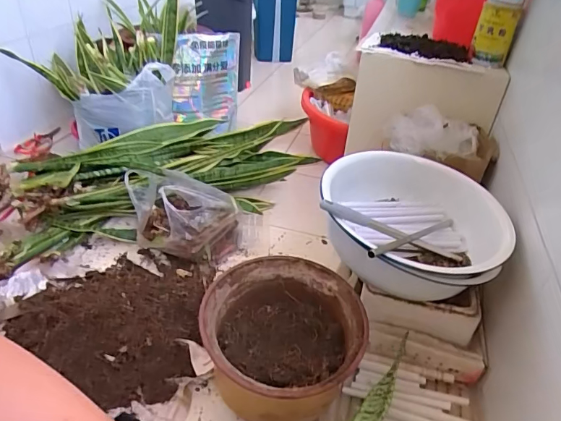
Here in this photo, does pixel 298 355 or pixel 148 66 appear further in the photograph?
pixel 148 66

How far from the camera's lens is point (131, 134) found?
4.003 feet

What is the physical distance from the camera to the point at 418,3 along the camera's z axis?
1.74 metres

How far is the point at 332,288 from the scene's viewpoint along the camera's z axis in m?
0.75

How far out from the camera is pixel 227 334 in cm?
73.0

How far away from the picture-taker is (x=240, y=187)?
1.21 metres

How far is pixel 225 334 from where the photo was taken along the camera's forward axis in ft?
2.40

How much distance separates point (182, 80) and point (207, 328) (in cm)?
98.4

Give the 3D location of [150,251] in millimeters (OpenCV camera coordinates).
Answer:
(-304, 96, 1031)

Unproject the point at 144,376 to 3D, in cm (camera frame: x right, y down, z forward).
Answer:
(-24.0, 29.7, 78.4)

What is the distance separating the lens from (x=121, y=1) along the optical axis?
1468mm

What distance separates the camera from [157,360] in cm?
80.9

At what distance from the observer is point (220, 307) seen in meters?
0.73

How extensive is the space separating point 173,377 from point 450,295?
507mm

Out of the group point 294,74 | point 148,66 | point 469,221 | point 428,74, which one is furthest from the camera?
point 294,74

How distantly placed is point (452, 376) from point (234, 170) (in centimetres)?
75.0

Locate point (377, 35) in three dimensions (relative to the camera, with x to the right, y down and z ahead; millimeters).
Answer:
(294, -526, 1271)

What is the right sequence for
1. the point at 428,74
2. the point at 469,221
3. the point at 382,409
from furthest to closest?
the point at 428,74, the point at 469,221, the point at 382,409

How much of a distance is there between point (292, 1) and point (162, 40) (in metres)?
1.11

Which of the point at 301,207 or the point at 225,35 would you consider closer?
the point at 301,207

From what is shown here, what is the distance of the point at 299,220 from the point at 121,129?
0.56m

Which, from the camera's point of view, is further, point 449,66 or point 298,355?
point 449,66

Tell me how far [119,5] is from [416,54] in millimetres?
1014
